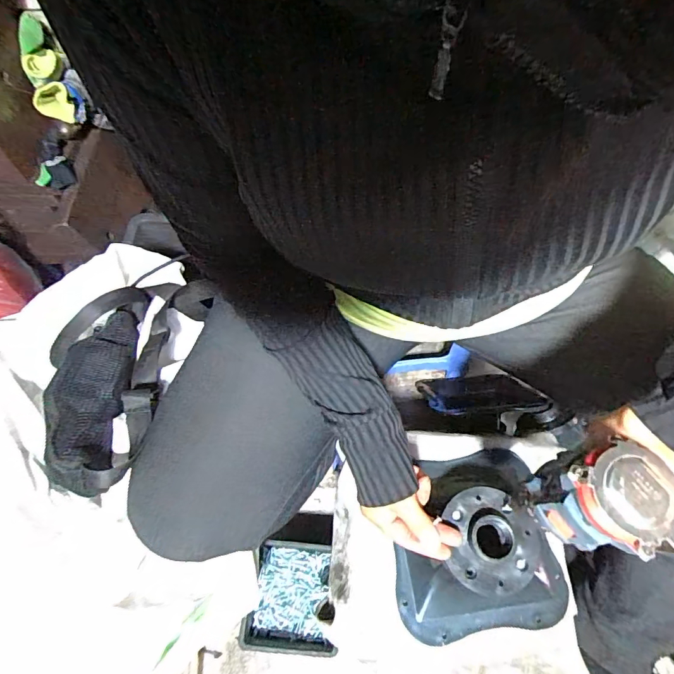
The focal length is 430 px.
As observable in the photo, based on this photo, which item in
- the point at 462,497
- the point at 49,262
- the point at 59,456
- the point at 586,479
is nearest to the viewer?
the point at 586,479

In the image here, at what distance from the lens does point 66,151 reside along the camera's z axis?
64.4 centimetres

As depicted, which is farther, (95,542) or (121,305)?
(95,542)

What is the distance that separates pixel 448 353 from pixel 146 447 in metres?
0.52

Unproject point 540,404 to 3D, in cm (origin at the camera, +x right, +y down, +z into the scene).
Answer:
(31.9, 10.6, 66.9)

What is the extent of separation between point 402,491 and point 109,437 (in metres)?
0.29

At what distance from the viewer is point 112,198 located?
67.6cm

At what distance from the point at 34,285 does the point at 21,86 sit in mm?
326

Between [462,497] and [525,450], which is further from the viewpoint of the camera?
[525,450]

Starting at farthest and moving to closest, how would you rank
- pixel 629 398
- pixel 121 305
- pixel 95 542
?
1. pixel 95 542
2. pixel 629 398
3. pixel 121 305

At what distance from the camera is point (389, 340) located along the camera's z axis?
49.7 cm

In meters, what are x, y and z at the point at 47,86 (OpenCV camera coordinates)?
(-0.412, -0.356, 0.605)

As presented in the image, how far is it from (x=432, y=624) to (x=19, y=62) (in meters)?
0.88

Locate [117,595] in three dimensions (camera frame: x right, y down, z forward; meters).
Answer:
(-0.364, 0.429, 0.707)

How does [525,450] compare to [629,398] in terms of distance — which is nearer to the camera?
[525,450]

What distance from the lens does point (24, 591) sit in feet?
2.09

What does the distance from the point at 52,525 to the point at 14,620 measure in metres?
0.14

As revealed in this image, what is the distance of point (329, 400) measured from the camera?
15.72 inches

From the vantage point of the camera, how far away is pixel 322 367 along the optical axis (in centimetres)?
39.2

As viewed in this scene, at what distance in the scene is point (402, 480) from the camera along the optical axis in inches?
15.48

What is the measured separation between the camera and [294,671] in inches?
25.73

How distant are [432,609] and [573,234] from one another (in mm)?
415

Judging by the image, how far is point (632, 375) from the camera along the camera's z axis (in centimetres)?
58.8
